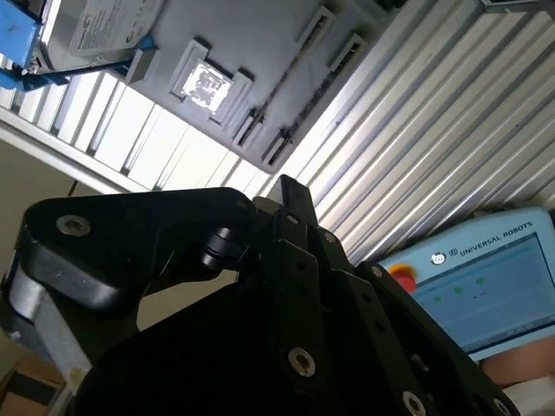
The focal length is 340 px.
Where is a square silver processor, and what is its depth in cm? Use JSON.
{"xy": [206, 86], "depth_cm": 31.8}
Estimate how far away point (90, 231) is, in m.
0.073
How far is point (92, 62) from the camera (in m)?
0.241
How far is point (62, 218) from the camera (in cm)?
7.3
